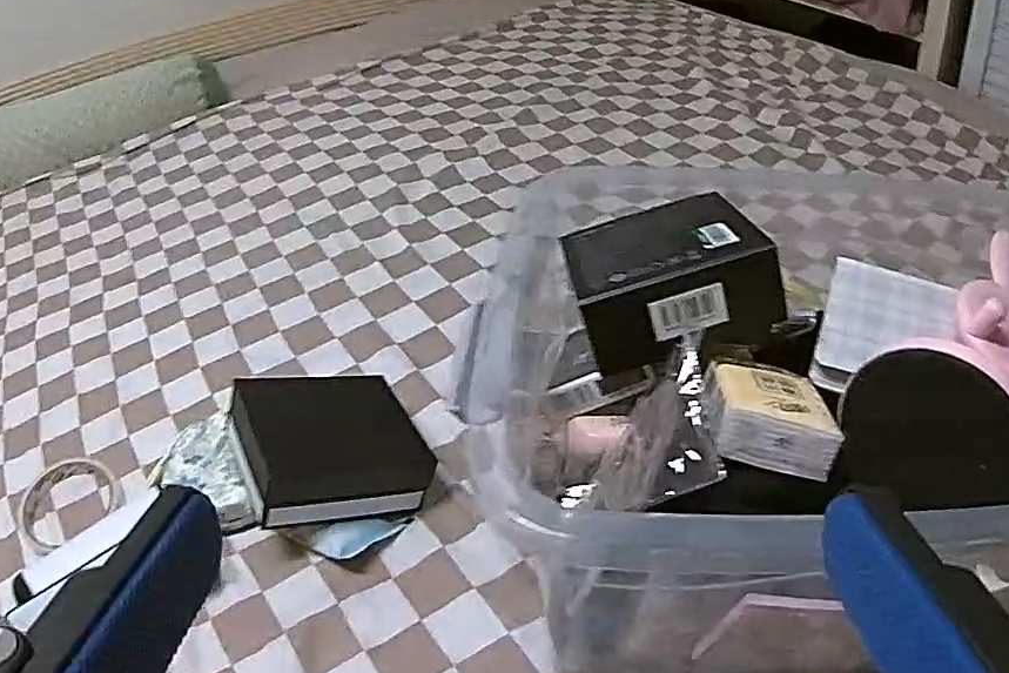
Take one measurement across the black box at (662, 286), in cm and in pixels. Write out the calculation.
True span ≈ 9.8 cm
Edge pixels: (580, 310), (775, 254)
Span in pixels = √((775 - 580)² + (310 - 254)²) = 203 px
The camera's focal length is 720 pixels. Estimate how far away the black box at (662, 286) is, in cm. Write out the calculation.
Depth = focal length · true span / span in pixels = 720 · 9.8 / 203 = 34.8 cm
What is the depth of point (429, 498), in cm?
47.4
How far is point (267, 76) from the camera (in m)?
1.109
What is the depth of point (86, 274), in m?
0.690
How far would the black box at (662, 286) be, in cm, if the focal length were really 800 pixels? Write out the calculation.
Depth = focal length · true span / span in pixels = 800 · 9.8 / 203 = 38.6 cm
